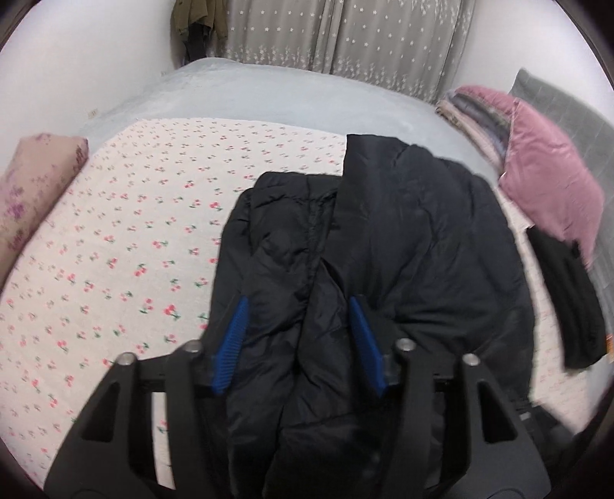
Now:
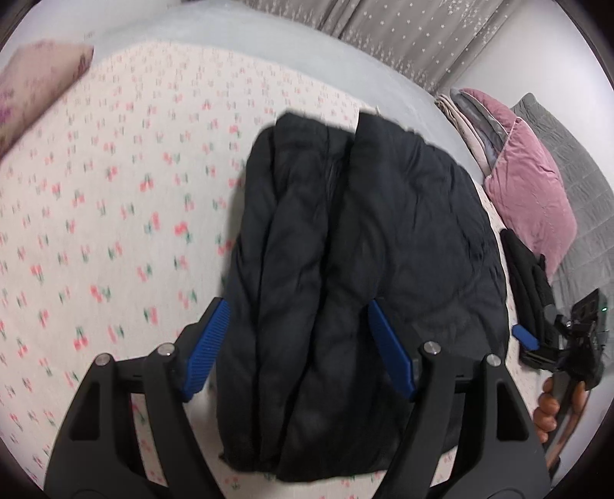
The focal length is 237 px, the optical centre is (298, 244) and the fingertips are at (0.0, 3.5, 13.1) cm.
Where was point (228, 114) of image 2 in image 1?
[211, 189]
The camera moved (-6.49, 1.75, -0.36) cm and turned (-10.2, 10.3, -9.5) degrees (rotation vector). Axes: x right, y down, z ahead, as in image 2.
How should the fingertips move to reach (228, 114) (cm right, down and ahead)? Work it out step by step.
In image 1: (211, 189)
Lens distortion: large, but it mostly cancels out here
Corrected for the turn = (211, 189) rotated by (10.2, -10.3, 9.5) degrees = (167, 115)
Disparity in x = 167 - 228 = -61 px
Pixels from centre = 167 - 298 = -131 px
Depth = (focal length · move right - pixels from centre · move ahead) / disparity = (237 · (-6.49) - (-131) · (-0.36)) / (-61) = (-1538.13 - 47.16) / (-61) = -1585.29 / (-61) = 26.0 cm
Right of the camera ≈ -9.0 cm
Down from the camera ≈ -16.5 cm
Offset = (right, down, depth) - fingertips = (-9.0, -16.5, 26.0) - (0.0, 3.5, 13.1) = (-9.0, -20.0, 12.9) cm
Between the fingers? no
